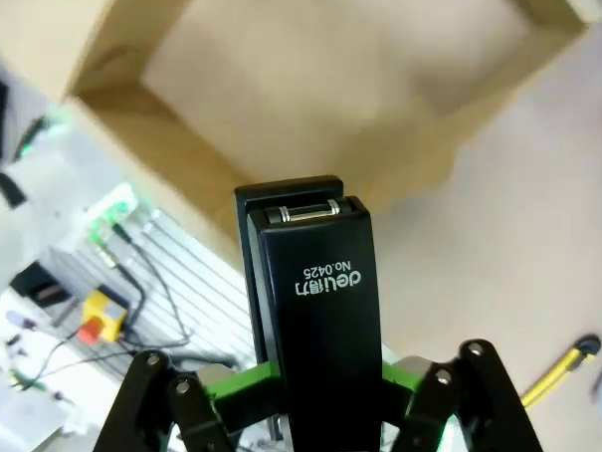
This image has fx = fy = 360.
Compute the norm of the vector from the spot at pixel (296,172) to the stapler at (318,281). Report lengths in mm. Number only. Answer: 164
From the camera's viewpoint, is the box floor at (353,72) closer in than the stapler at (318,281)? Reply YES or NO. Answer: NO.
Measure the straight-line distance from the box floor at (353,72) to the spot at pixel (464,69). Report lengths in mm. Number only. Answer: 72
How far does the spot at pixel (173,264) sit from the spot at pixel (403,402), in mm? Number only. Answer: 478
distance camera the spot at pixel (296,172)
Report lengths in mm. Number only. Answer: 261
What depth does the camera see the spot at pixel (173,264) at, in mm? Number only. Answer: 530
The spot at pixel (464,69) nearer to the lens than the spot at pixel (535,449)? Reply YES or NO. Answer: NO.
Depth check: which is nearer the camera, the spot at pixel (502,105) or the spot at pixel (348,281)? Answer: spot at pixel (348,281)
